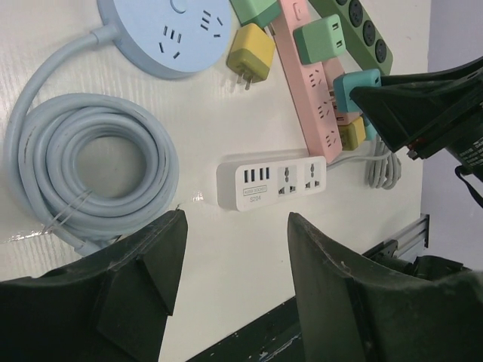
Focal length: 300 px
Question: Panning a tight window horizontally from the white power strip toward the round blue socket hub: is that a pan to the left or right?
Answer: Left.

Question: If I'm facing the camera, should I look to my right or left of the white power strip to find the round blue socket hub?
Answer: Right.

